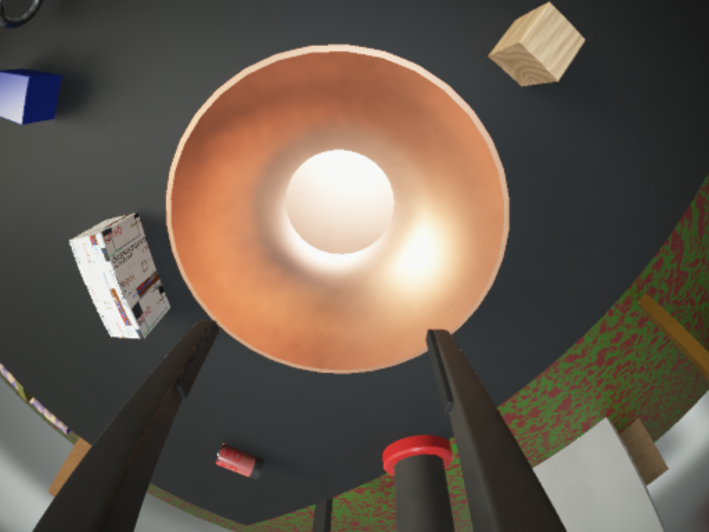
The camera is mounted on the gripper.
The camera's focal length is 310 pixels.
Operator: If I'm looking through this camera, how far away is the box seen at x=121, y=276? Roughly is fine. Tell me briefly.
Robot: Somewhere near 19cm.
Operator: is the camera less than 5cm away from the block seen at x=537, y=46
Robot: No.
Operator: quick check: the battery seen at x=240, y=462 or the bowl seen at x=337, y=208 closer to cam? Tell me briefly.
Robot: The bowl is closer to the camera.
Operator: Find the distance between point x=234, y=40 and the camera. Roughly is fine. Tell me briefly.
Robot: That's 16cm.
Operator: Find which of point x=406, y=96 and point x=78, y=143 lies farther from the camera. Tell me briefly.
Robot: Point x=78, y=143.
